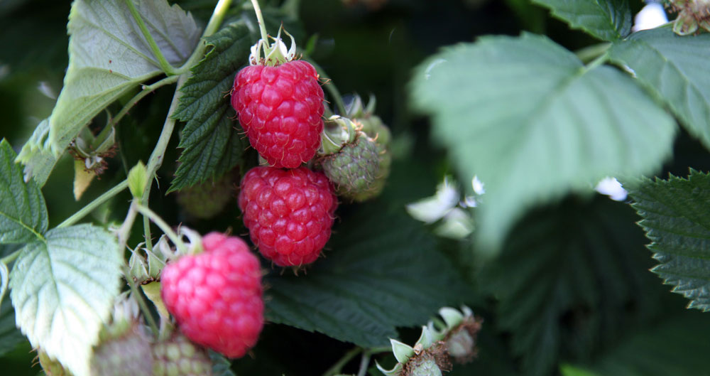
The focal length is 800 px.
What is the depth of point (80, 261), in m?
0.158
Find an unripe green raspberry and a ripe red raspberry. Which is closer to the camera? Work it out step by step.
Unripe green raspberry: pixel (358, 168), depth ≈ 18.4 cm
Ripe red raspberry: pixel (217, 295), depth ≈ 15.2 cm
Comparison: 15.2 < 18.4
Closer to the camera: ripe red raspberry
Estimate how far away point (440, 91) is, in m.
0.139
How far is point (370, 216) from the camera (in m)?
0.230
